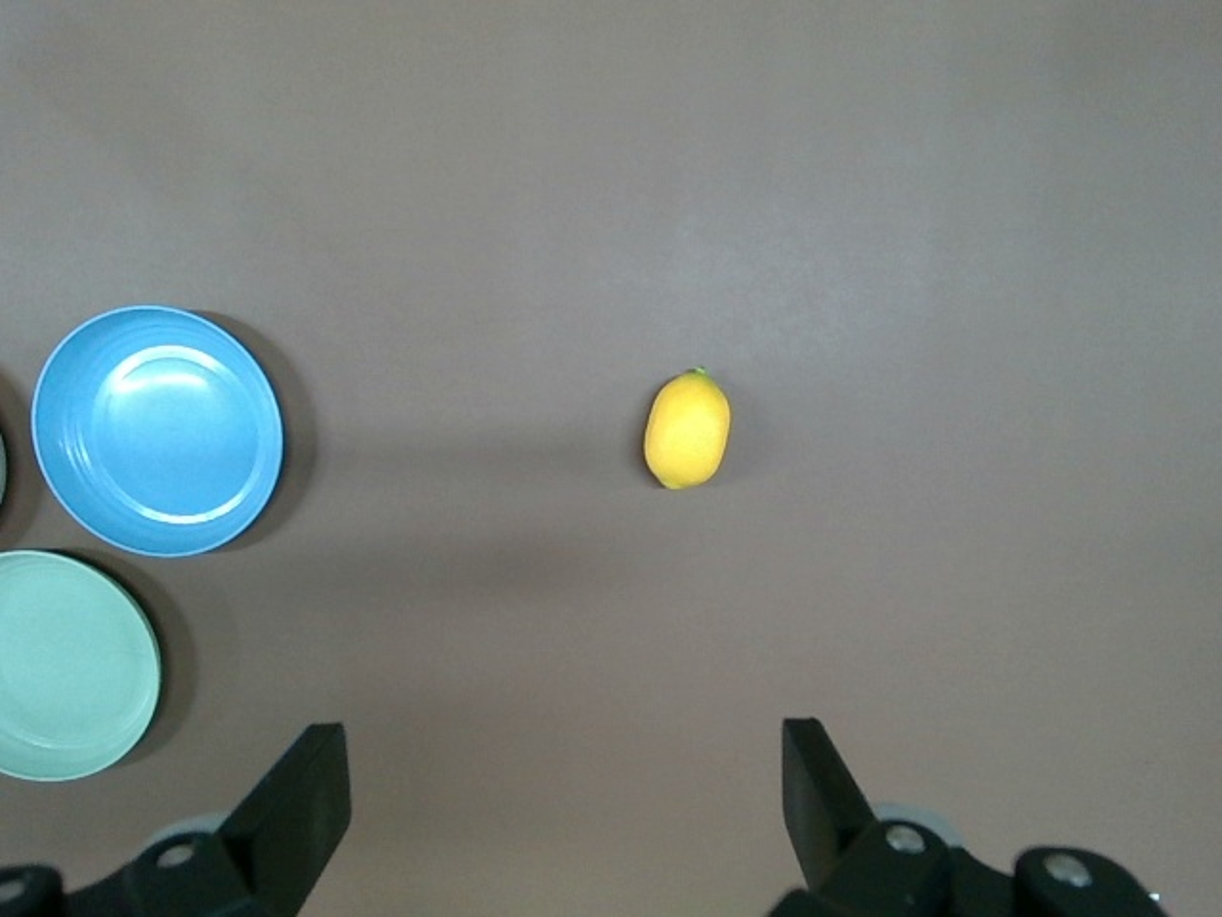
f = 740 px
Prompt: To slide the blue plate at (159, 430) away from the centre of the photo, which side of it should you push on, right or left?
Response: right

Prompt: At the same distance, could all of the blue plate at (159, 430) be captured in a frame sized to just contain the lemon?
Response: no

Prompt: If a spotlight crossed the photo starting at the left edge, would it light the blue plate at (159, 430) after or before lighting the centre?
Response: before

